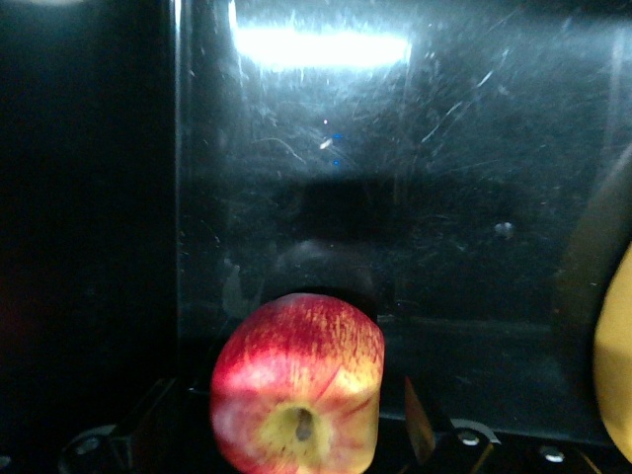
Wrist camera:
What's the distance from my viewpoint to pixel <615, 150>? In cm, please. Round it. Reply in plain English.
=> That's 16 centimetres.
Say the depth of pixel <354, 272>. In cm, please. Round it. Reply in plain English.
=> Approximately 18 centimetres.
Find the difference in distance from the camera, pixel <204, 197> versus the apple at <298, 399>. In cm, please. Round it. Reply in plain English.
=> About 5 centimetres further away.
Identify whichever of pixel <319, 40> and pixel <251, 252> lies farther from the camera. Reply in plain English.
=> Pixel <251, 252> is further.
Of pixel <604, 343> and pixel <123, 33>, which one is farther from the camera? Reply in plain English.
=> The more distant is pixel <604, 343>.
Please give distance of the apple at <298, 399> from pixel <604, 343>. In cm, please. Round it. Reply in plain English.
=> Roughly 14 centimetres.
